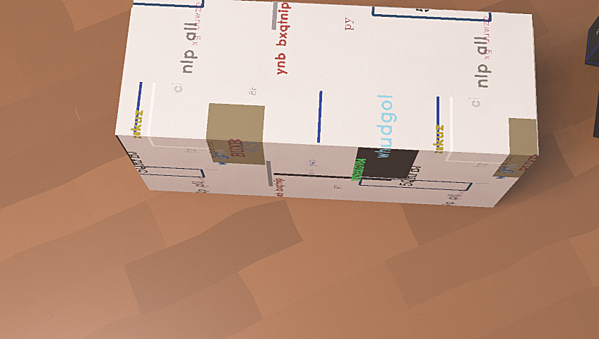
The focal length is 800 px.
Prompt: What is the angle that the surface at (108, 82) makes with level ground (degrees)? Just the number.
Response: 0

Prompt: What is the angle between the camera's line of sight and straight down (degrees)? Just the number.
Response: 18

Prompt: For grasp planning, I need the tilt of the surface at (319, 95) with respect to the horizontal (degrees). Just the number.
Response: 0

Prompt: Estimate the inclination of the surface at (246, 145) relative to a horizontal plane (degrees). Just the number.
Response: 90

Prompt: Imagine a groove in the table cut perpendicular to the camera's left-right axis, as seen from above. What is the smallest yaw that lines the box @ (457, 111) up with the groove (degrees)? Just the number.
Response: 88

